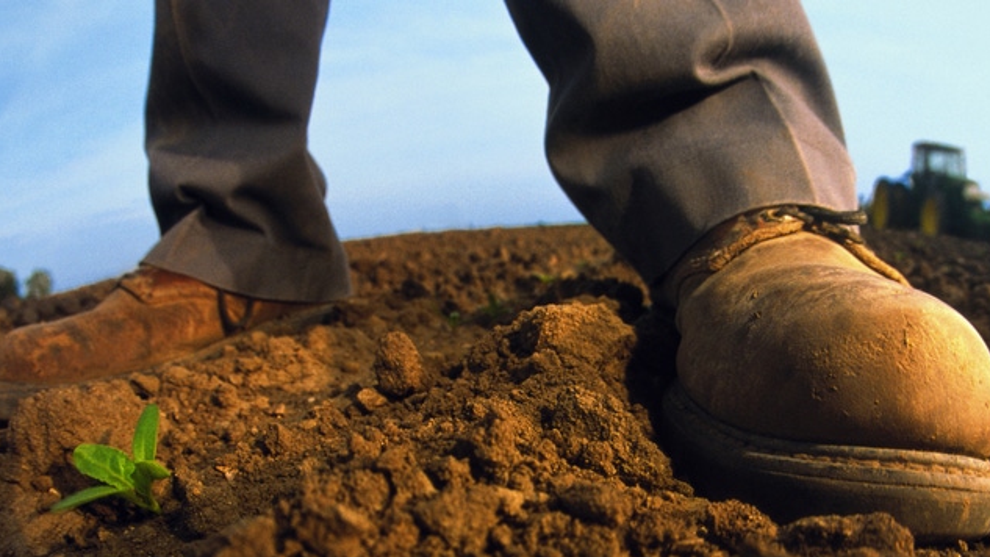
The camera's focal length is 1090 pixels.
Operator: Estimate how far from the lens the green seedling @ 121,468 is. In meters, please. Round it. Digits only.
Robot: 0.41
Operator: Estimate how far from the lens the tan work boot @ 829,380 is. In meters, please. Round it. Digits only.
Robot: 0.37
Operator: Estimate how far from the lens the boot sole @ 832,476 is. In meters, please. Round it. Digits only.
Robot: 0.36
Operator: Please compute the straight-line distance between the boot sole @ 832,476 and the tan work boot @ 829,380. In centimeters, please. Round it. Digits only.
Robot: 3
